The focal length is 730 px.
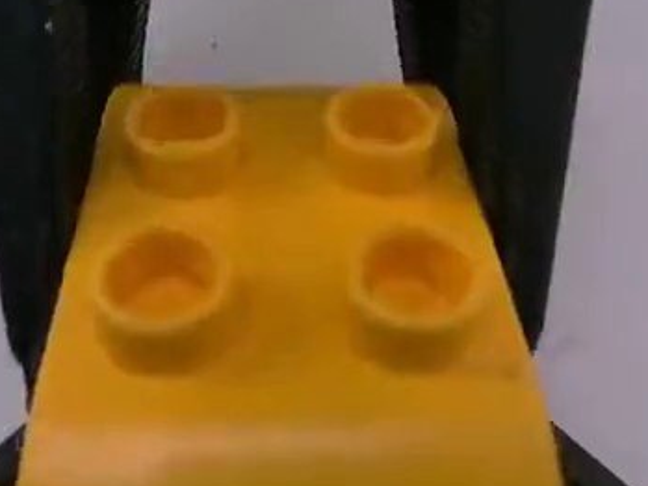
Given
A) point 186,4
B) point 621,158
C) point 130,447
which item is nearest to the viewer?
point 130,447

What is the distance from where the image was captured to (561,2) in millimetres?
56

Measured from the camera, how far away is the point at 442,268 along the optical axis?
0.063 m

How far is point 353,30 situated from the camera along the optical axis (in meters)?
0.179

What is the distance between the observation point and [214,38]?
0.572ft

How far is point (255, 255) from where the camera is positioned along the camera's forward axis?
6.3 centimetres

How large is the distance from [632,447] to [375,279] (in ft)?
0.233

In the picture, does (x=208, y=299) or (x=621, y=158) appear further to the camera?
(x=621, y=158)

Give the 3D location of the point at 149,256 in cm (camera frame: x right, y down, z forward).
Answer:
(-1.4, 0.1, 6.0)

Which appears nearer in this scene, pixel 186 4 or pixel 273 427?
pixel 273 427

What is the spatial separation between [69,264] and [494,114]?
0.117 ft

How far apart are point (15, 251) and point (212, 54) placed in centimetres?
12.3

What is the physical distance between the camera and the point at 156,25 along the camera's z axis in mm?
177

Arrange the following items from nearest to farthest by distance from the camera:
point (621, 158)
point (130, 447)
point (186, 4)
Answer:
1. point (130, 447)
2. point (621, 158)
3. point (186, 4)

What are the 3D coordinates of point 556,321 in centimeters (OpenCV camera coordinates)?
(3.9, 1.3, 12.6)

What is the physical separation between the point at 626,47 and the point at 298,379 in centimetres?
15.5

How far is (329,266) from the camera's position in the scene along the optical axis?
0.205 feet

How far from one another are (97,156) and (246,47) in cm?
11.4

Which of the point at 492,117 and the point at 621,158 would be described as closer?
the point at 492,117

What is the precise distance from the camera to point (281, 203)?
0.067m

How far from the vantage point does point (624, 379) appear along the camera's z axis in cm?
12.0

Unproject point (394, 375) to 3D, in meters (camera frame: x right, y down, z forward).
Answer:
(0.005, 0.010, 0.055)
